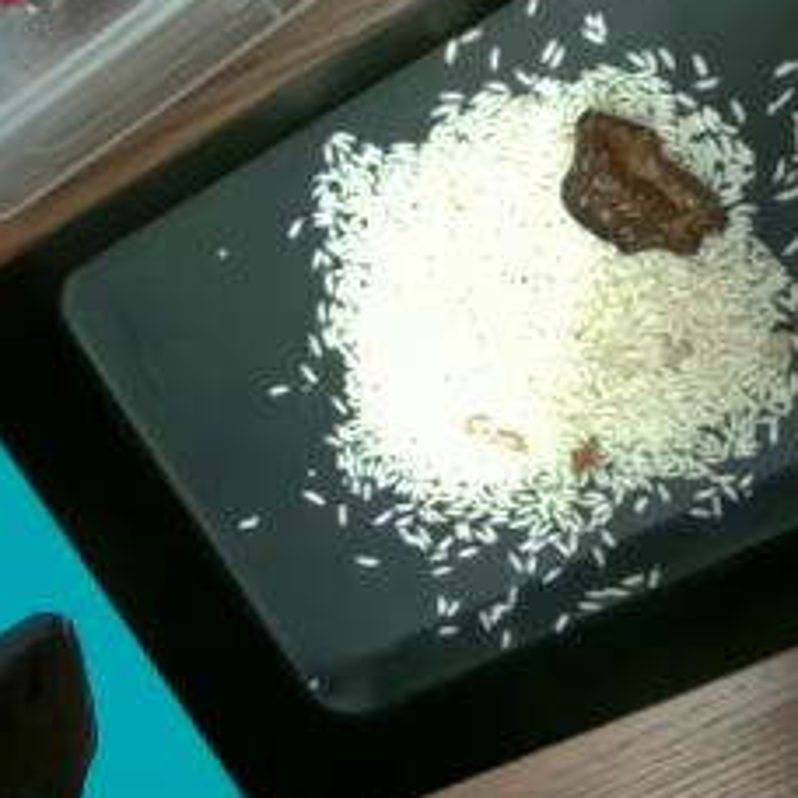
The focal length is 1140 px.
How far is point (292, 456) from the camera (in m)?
0.341
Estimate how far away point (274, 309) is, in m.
0.330
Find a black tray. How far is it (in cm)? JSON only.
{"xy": [131, 334], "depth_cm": 34.0}
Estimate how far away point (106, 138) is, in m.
0.319
